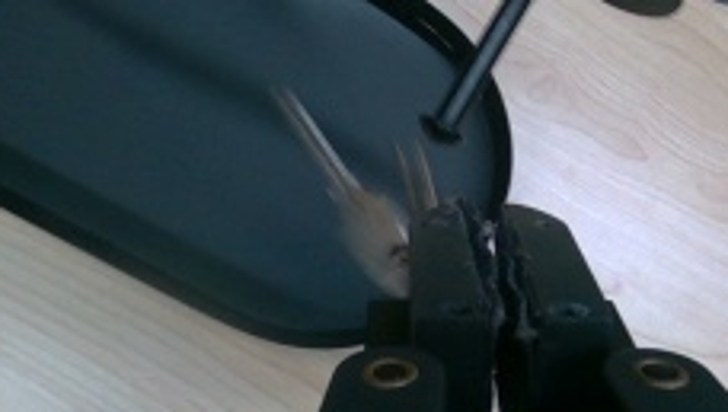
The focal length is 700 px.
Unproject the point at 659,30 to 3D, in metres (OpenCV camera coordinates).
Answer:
(0.137, -0.082, 0.313)

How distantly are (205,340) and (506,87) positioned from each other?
17.3 centimetres

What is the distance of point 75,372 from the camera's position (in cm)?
30.6

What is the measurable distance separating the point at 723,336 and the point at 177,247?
9.98 inches

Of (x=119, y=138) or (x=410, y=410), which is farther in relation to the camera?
(x=119, y=138)

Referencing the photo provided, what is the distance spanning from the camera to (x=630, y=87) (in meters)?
0.31

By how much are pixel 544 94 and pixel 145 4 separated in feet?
0.58

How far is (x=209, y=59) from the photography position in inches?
12.02

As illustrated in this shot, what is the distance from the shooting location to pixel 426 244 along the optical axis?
104 millimetres

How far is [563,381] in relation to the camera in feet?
0.25

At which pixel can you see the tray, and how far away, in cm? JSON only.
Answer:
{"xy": [68, 84], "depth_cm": 30.4}

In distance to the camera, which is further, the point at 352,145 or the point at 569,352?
the point at 352,145

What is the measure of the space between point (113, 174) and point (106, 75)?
0.137 feet

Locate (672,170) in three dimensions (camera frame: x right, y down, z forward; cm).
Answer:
(14.4, -1.6, 31.3)

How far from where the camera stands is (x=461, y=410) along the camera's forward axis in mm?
80

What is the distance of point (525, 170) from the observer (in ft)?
1.02

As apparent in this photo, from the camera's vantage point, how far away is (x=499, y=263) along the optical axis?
0.11m
